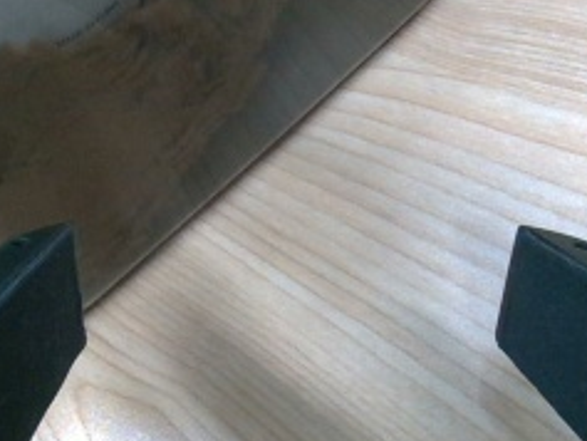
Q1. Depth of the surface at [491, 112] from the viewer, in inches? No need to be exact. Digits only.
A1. 6

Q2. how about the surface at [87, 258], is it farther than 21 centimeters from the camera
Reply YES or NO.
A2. NO.

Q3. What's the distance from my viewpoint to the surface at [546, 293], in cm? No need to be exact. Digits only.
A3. 9

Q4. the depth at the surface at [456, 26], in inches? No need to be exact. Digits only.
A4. 7

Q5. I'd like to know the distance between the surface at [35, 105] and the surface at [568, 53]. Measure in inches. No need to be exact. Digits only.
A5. 5

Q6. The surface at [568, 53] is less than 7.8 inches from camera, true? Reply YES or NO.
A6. YES.

